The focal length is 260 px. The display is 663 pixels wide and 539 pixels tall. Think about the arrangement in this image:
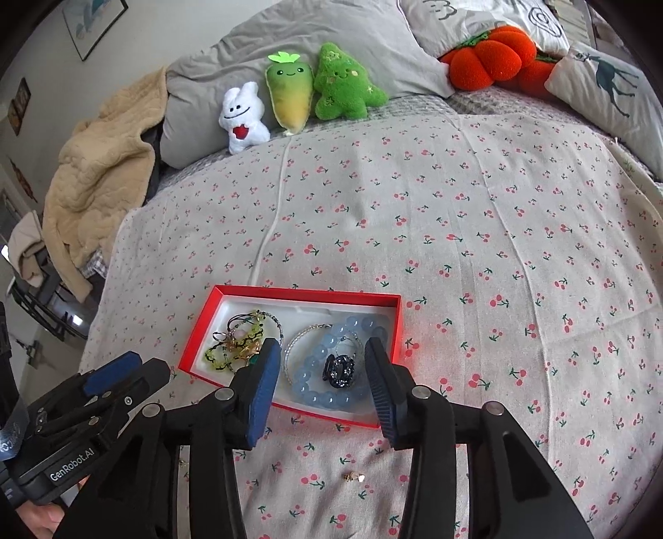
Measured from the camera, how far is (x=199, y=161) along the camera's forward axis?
0.70 m

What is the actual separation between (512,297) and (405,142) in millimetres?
263

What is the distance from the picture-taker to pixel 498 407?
59 millimetres

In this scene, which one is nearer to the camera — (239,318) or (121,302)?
(239,318)

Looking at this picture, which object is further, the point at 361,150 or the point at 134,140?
the point at 134,140

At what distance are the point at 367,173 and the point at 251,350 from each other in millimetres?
265

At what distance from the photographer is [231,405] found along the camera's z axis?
0.233 ft

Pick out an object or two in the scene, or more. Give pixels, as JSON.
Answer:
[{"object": "blue bead bracelet", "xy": [331, 373]}, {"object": "thin silver bangle", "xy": [295, 344]}, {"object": "beige blanket", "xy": [95, 178]}]

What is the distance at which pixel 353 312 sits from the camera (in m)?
0.19

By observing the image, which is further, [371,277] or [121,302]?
[121,302]

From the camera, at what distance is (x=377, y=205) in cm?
29.9

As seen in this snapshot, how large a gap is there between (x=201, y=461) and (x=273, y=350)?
64 millimetres

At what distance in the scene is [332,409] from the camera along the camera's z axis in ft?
0.50

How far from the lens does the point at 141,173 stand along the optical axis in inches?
25.81

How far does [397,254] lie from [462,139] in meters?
0.24

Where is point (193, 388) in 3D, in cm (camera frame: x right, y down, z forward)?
(-14.1, 11.7, 23.2)

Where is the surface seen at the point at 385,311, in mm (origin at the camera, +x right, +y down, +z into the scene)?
(45, 23, 183)

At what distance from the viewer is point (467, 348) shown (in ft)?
0.58
